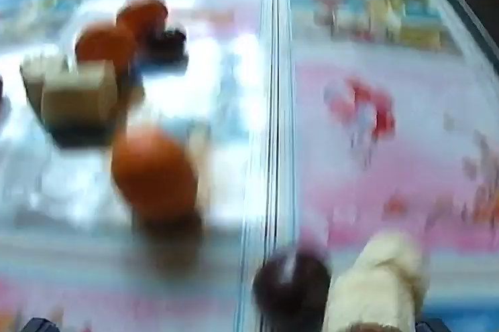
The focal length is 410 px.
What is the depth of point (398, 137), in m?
0.198
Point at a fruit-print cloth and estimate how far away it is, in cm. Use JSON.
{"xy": [405, 167], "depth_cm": 18.6}
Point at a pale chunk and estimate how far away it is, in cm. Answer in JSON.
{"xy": [369, 320], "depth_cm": 10.1}
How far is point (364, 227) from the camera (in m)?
0.168
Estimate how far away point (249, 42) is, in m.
0.251
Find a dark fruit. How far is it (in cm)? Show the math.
Pixel: (292, 287)
Endpoints: (292, 247), (292, 322)
Span in the image = 322 - 247 = 75 px
True span ≈ 2.5 cm
Distance = focal length · true span / span in the image = 410 · 2.5 / 75 = 13.7 cm
